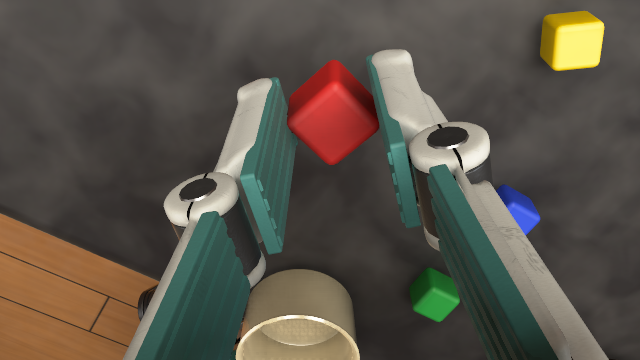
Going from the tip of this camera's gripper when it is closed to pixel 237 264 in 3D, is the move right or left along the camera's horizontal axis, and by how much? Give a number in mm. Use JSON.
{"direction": "left", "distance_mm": 21}

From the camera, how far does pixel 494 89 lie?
301mm

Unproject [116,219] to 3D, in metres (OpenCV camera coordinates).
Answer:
(-0.119, 0.023, 0.344)

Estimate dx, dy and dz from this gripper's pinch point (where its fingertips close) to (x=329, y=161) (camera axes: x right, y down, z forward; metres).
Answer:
(0.000, 0.010, 0.012)

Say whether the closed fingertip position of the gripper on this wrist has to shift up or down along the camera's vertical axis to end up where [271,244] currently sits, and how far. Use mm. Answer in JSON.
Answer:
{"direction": "down", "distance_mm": 32}

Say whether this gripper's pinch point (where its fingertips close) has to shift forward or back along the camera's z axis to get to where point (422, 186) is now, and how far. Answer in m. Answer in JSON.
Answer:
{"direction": "back", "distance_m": 0.045}

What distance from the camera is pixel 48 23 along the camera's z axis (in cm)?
28.4

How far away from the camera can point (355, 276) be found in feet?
1.20

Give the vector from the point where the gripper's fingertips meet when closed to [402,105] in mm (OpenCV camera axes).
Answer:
(17, -2, -29)

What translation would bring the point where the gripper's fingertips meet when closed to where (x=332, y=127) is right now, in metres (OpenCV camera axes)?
(0.001, 0.000, 0.006)

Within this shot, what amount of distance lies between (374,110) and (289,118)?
27mm

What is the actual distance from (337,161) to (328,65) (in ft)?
0.10

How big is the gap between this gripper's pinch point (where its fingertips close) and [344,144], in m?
0.01

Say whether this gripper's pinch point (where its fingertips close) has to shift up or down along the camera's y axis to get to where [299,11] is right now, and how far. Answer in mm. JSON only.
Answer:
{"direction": "up", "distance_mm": 65}

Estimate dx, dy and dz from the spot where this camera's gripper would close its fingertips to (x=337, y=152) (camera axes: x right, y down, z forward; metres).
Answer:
(0.002, 0.007, 0.010)

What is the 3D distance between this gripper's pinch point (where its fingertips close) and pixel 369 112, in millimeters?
14

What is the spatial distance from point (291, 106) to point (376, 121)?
0.03m

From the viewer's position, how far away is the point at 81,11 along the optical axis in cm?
28.1

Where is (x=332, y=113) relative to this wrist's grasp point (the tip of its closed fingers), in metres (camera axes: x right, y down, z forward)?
(0.001, -0.004, 0.003)

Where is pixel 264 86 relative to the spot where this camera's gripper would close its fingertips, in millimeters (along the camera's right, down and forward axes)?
(-20, -12, 3)
